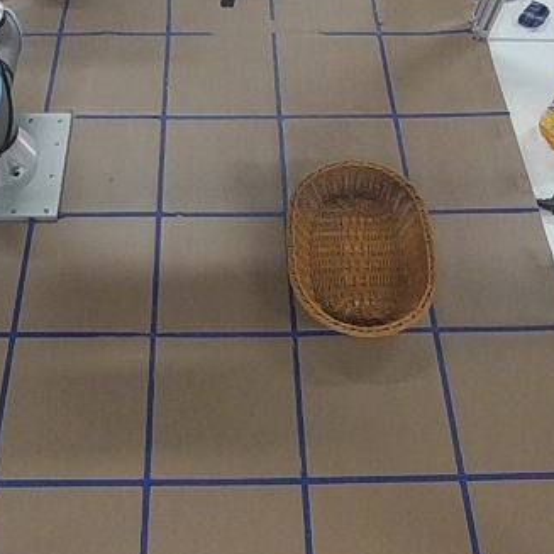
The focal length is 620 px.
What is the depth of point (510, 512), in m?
0.92
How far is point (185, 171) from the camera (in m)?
1.23
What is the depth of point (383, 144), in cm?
126.0
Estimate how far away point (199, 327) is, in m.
1.07
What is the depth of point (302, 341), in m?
1.06
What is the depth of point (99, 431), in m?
0.98
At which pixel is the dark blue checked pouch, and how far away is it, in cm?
(536, 12), 152.3 cm
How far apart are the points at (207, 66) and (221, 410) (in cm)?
76.1
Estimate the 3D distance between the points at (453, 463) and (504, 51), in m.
1.02
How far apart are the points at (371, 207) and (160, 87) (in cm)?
52.4
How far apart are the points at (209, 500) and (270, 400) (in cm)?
17.9
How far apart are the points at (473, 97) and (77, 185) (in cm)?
84.8
